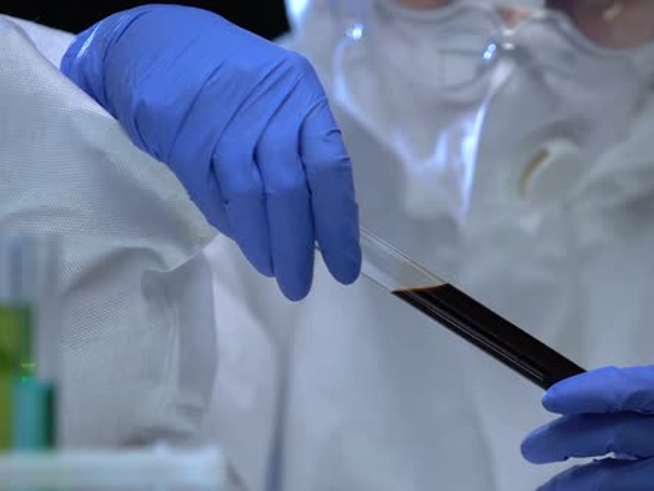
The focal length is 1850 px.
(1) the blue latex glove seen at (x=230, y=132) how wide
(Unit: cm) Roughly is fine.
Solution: 10 cm.
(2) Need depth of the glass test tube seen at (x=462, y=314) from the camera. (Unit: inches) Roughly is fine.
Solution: 30 in.
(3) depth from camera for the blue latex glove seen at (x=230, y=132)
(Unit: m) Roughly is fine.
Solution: 0.76 m.
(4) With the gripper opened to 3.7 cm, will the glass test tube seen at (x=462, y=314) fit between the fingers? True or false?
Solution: True.
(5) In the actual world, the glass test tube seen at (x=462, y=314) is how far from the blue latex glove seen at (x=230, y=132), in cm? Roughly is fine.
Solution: 12 cm.
